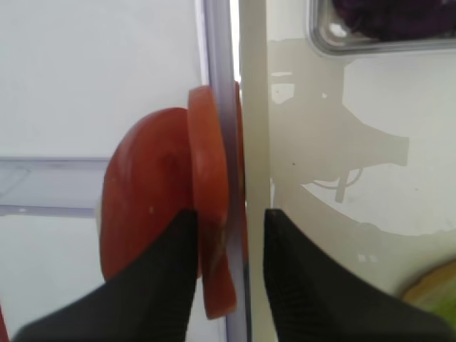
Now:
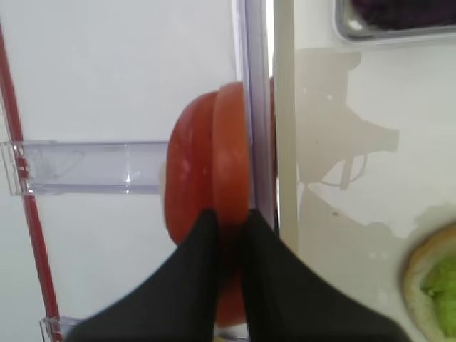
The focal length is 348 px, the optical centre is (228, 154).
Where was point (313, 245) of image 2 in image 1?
hidden
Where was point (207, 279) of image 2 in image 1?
on the gripper
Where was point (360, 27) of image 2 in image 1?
[343, 33]
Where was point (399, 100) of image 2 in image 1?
[389, 118]
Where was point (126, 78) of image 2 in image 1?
[74, 85]
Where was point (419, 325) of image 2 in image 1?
out of view
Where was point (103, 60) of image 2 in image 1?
[47, 63]
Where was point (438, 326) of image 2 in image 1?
out of view
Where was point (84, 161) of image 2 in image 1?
[29, 178]
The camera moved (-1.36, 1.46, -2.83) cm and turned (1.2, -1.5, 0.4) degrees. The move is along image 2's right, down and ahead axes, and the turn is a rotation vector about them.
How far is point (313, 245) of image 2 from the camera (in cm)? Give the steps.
Match in image 1: hidden, so can't triangulate
Depth by eye ≈ 21.0 cm
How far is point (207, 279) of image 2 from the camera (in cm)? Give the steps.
Match in image 1: it moves with the camera, so can't triangulate
Depth by eye ≈ 7.7 cm
